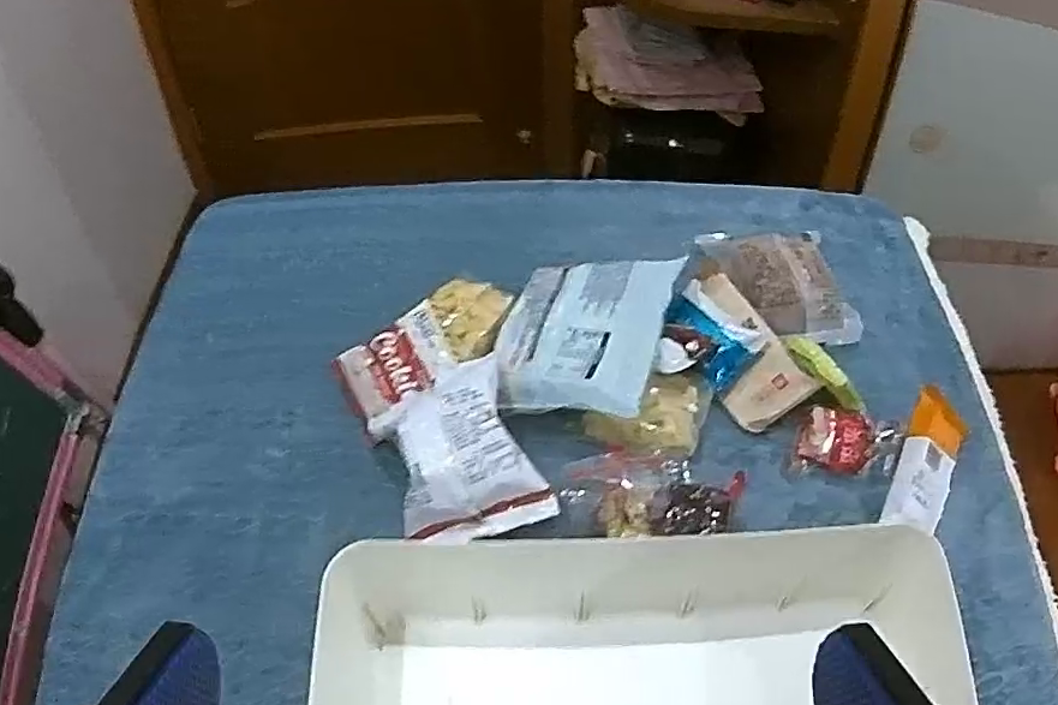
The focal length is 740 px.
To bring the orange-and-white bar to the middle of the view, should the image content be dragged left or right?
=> left
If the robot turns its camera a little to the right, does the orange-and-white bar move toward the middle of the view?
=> yes
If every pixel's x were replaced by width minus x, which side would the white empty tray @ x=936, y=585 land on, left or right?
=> left
